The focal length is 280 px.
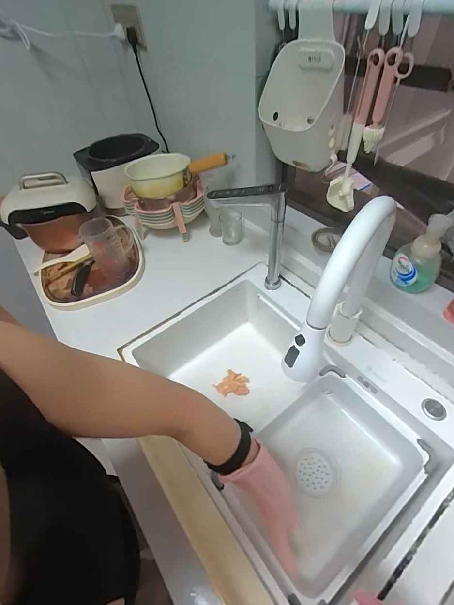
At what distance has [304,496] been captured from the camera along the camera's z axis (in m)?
0.58

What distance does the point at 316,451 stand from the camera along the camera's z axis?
630mm

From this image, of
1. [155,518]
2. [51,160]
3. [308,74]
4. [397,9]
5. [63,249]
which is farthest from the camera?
[51,160]

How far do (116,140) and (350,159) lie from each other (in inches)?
32.50

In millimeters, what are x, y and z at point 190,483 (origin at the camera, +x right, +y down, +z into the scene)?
(-62, 309, 486)

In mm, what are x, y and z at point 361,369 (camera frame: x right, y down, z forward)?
(282, 140, 595)

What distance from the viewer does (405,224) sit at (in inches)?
28.68

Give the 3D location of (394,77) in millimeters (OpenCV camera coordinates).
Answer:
(247, -333, 420)

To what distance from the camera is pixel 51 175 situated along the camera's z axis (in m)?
0.81

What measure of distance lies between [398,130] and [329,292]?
111.1 centimetres

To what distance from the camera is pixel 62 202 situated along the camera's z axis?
74.8 cm

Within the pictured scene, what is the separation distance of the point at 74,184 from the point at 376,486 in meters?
1.14

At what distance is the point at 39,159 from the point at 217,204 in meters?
0.80

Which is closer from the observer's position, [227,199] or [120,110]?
[227,199]

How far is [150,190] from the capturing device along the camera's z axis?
2.652 ft

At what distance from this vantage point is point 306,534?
0.54 metres

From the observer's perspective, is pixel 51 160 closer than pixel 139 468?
No

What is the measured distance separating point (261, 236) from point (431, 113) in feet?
2.74

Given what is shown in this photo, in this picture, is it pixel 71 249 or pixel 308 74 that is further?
pixel 71 249

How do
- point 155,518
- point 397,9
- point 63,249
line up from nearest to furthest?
point 397,9 < point 155,518 < point 63,249

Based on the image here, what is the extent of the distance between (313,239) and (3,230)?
999 mm

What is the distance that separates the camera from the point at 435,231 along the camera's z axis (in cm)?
47.4

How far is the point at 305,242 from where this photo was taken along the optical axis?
717 millimetres
